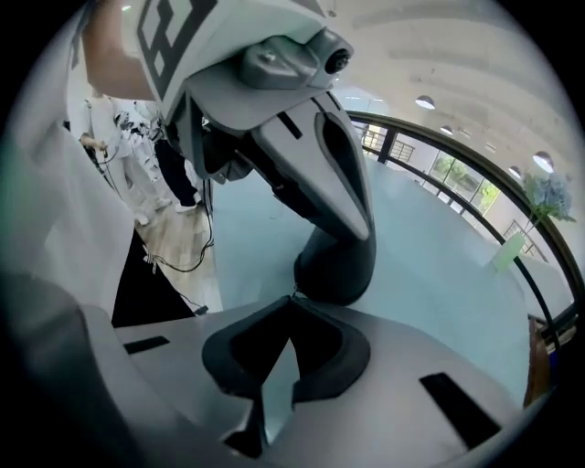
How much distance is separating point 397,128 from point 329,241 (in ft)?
2.922

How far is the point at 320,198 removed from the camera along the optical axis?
0.270 feet

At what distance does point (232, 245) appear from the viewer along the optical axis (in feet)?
0.536

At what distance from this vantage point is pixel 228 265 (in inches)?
5.61

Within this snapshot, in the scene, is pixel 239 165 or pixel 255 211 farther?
pixel 255 211

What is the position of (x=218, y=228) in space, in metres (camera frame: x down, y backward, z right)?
(-0.001, -0.181, -0.105)

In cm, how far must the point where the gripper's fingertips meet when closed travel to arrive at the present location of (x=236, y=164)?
11.8

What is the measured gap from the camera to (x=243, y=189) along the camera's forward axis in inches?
10.41

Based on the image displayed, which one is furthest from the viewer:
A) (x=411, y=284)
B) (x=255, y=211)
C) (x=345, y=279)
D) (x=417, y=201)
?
(x=417, y=201)

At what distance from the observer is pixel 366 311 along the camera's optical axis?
0.120 metres

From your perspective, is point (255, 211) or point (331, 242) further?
point (255, 211)

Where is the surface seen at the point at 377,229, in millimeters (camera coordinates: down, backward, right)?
(0, -218, 147)

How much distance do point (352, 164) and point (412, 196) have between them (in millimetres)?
425

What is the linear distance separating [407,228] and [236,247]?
307 millimetres

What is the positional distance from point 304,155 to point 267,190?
21.2 cm

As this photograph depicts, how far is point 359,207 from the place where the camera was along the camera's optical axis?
0.330ft

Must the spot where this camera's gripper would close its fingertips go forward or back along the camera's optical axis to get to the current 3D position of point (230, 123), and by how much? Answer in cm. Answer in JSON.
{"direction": "back", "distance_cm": 6.0}

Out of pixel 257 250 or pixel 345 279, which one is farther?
pixel 257 250

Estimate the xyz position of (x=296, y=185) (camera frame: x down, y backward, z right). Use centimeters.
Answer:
(-2.7, -8.0, 0.2)

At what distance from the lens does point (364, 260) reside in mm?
115

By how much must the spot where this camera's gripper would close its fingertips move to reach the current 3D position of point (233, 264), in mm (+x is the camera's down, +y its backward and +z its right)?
(-14, -38, -60)

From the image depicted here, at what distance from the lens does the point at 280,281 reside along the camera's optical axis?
13.7cm

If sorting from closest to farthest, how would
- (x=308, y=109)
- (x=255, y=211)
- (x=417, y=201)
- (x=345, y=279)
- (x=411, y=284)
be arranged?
(x=308, y=109)
(x=345, y=279)
(x=411, y=284)
(x=255, y=211)
(x=417, y=201)

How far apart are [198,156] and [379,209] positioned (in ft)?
1.038

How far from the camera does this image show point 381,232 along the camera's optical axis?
8.38 inches

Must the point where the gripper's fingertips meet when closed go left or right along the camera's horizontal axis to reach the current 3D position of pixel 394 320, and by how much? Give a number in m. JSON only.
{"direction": "right", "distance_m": 0.114}

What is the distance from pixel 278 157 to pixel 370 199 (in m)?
0.091
